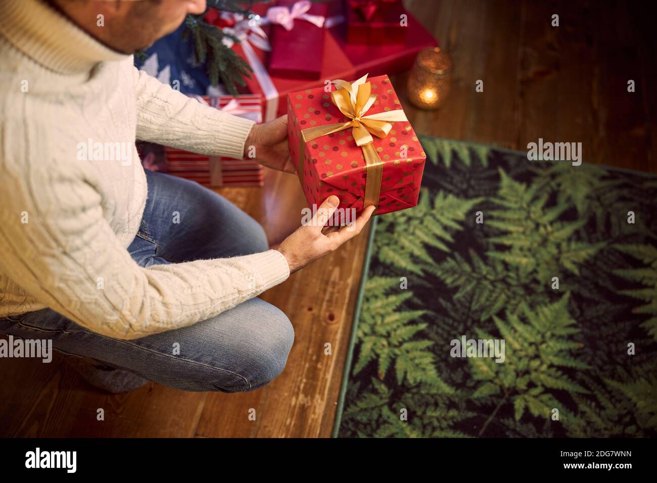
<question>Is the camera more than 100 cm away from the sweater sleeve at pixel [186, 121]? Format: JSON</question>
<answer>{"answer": true}</answer>
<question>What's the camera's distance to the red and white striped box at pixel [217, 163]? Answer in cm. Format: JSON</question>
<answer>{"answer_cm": 171.8}</answer>
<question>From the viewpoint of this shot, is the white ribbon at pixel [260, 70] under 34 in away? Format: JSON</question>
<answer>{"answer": false}</answer>
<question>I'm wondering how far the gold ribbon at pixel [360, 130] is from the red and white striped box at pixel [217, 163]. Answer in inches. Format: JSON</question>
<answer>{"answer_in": 19.1}</answer>
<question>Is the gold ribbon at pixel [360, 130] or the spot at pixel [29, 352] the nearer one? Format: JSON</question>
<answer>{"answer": "gold ribbon at pixel [360, 130]"}</answer>
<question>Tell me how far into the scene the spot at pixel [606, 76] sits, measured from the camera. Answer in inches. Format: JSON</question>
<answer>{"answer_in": 80.7}</answer>
